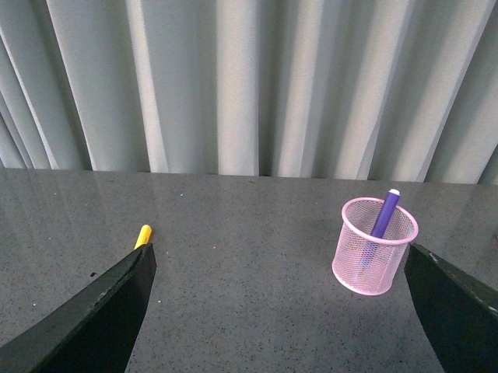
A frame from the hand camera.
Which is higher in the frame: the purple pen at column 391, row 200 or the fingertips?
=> The purple pen at column 391, row 200
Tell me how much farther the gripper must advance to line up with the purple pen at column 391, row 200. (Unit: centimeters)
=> 26.0 centimeters
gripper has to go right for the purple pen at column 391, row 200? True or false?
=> True
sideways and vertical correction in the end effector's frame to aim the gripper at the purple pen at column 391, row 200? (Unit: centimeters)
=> Right 17.5 centimeters / down 13.9 centimeters
